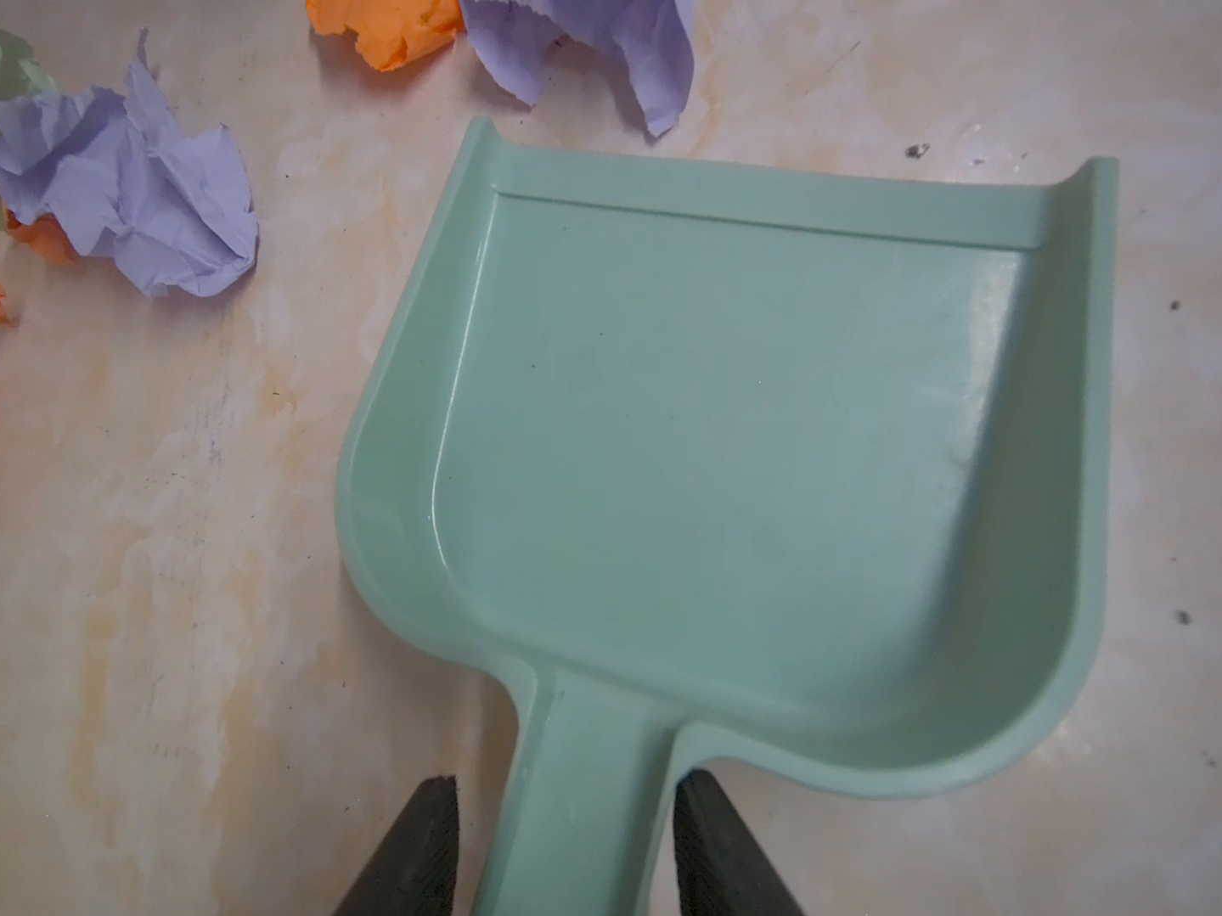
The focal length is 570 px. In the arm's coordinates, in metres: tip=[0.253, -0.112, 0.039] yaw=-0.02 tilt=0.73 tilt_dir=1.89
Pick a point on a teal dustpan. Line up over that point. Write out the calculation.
Teal dustpan: at (723, 475)
Where the gripper would land: (556, 814)
Gap right in the picture ~ 0.031 m
Gap up in the picture ~ 0.060 m
Picture right, in the arm's axes = (cos(yaw), sin(yaw)) = (cos(-0.02), sin(-0.02)) = (1.000, -0.020)
Picture up, in the arm's axes = (-sin(yaw), cos(yaw)) = (0.020, 1.000)
Move = gap right * picture right + gap up * picture up = 0.031 * (1.000, -0.020) + 0.060 * (0.020, 1.000) = (0.032, 0.059) m
Target = tip + move = (0.253, -0.112) + (0.032, 0.059) = (0.285, -0.053) m
Length of the move = sqrt(0.032**2 + 0.059**2) = 0.067 m
Lined up before moving (within 0.02 m)? 0.067 >= 0.02, so no
